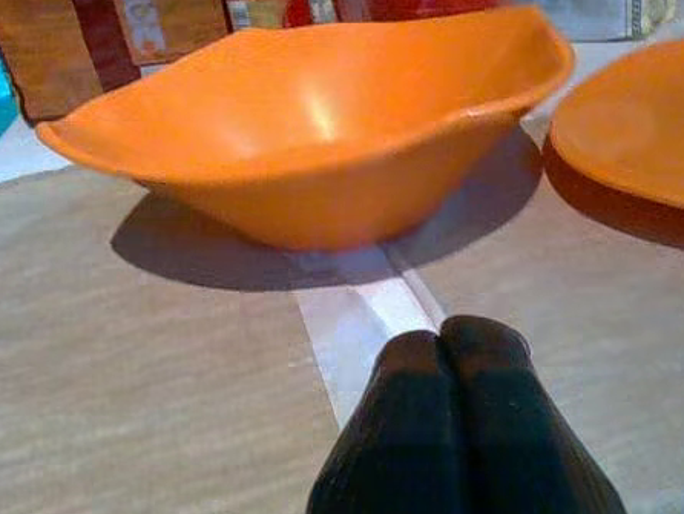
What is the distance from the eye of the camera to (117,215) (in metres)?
0.295

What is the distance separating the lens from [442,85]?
0.286m

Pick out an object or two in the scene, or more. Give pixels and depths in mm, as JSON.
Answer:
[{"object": "bowl", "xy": [309, 125], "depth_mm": 297}]

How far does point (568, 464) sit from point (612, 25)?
44.4 centimetres

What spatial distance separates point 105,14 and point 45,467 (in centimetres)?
36.4

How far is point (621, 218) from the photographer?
213 mm

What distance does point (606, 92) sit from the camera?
29.9 centimetres

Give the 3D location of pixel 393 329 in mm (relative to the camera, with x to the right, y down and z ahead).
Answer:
(15, 22, 184)

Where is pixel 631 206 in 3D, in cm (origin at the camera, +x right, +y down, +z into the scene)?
(10.5, -1.9, 21.8)

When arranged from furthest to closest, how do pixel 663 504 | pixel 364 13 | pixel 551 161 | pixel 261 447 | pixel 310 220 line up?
pixel 364 13, pixel 551 161, pixel 310 220, pixel 261 447, pixel 663 504

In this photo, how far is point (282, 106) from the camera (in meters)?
0.297

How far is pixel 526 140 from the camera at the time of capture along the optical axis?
288mm

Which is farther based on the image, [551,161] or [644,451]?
[551,161]

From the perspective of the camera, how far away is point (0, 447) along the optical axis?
16.7cm

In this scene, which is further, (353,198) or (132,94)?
(132,94)

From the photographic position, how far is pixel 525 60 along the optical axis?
251 millimetres

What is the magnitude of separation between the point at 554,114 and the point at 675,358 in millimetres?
158
